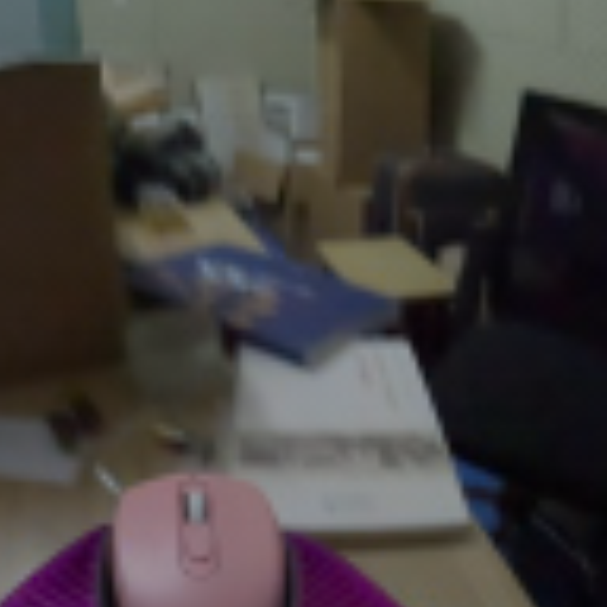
<question>From this vantage point, how far off is the point at (464,262), in m?</question>
<answer>1.241 m</answer>
<question>From this vantage point, how far off is the point at (312,471), in m?</question>
<answer>0.398 m</answer>
<question>From this vantage point, how far off is the point at (205,205), in m?</question>
<answer>1.072 m</answer>
<question>From this vantage point, how far off is the point at (452,331), in m?</question>
<answer>1.285 m</answer>
<question>From this vantage point, how far off is the point at (85,603), in m?</question>
<answer>0.102 m</answer>
<question>From this vantage point, how far off is the point at (401,471), in m?</question>
<answer>0.400 m</answer>
<question>depth of the point at (154,407)
Give it in m.</question>
<answer>0.484 m</answer>
